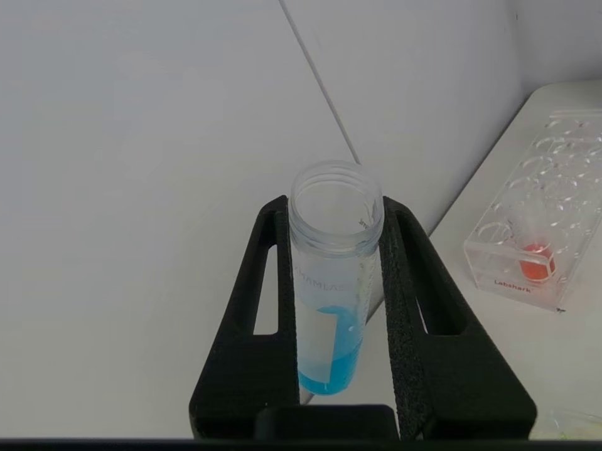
(1) Report the depth value at the spot at pixel (17, 382). Roughly is fine. Answer in a sentence.
Solution: The range from the camera to the spot at pixel (17, 382) is 28 centimetres.
(2) Please tell me the depth of the spot at pixel (85, 413) as seen from the camera. Roughly is fine. Answer in a sentence.
Solution: The depth of the spot at pixel (85, 413) is 31 centimetres.
(3) Tell me which of the spot at pixel (439, 416) and the spot at pixel (499, 85) is more distant from the lens. Answer in a sentence.
Solution: Out of the spot at pixel (439, 416) and the spot at pixel (499, 85), the one further from the camera is the spot at pixel (499, 85).
